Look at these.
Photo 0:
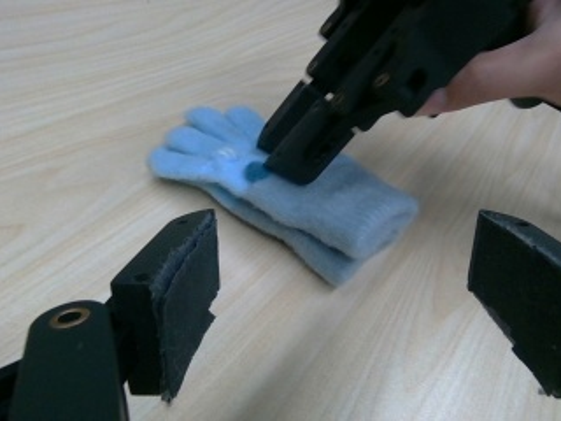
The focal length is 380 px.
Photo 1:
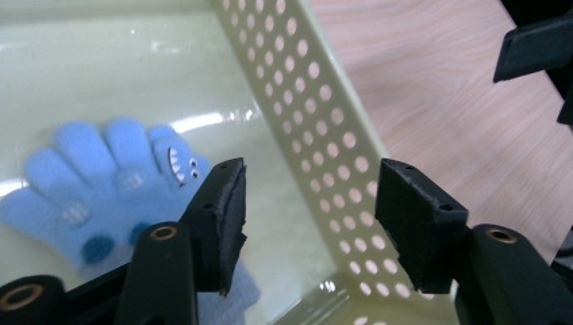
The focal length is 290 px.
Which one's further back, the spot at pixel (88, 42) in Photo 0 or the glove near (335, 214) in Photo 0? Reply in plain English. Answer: The spot at pixel (88, 42) in Photo 0 is more distant.
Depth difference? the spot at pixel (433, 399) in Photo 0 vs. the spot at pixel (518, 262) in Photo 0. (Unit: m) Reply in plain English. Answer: The spot at pixel (433, 399) in Photo 0 is farther by 0.075 metres.
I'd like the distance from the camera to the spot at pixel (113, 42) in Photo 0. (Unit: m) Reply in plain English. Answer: I'd say 0.282 metres.
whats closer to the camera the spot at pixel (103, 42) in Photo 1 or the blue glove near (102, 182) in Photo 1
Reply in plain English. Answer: The blue glove near (102, 182) in Photo 1 is closer.
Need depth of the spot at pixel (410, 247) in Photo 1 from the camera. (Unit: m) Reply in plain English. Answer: 0.081 metres from the camera.
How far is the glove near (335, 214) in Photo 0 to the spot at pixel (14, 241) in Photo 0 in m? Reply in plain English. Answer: That's roughly 0.135 metres.
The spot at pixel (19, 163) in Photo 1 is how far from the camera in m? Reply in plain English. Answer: Close to 0.155 metres.
